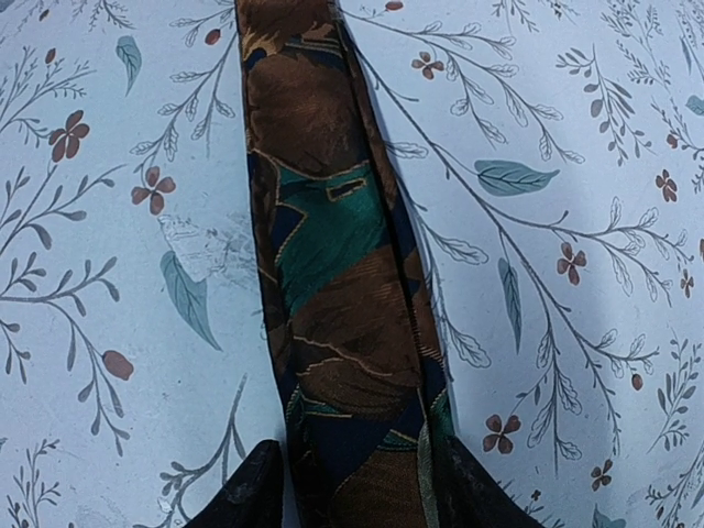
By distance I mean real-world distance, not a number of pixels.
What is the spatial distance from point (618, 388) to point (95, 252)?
7.38 inches

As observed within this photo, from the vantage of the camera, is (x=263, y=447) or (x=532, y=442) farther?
(x=532, y=442)

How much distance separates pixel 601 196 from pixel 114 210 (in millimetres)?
173

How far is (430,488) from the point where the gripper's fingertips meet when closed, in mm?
27

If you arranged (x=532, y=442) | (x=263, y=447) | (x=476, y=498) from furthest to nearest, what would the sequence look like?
(x=532, y=442), (x=263, y=447), (x=476, y=498)

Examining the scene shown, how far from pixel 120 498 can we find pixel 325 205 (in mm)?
114

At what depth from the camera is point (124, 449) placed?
0.090 metres

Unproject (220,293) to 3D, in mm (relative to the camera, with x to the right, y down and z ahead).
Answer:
(-38, 9, 101)

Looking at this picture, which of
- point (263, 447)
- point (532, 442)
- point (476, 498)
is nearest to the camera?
point (476, 498)

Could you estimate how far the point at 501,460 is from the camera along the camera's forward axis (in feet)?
0.335

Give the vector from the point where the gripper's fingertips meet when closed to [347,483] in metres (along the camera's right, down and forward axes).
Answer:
(-0.003, 0.011, 0.001)

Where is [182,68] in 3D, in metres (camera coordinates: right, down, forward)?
(-0.061, -0.068, 0.111)

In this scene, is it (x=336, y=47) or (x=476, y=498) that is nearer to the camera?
(x=476, y=498)

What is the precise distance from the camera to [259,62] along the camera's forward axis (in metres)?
0.110

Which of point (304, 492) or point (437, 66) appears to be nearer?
point (304, 492)

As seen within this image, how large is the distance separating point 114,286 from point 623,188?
0.189 meters

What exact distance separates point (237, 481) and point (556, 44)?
7.83 inches

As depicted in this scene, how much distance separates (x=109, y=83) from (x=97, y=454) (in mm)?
128

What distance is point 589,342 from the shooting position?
0.112 meters

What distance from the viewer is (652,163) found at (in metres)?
0.131

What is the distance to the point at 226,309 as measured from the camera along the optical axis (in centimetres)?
10.1

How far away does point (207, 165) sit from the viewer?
107 millimetres

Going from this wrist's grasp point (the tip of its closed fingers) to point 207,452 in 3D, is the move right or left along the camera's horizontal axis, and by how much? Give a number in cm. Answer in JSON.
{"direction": "left", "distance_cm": 4.4}

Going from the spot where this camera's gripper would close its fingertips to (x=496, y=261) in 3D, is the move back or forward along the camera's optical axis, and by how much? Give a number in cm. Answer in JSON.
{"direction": "forward", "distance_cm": 1.9}

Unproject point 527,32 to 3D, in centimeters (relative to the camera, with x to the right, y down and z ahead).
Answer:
(7.7, -10.2, 13.3)

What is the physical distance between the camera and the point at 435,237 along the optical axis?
0.365 ft

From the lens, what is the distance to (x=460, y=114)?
12.0 cm
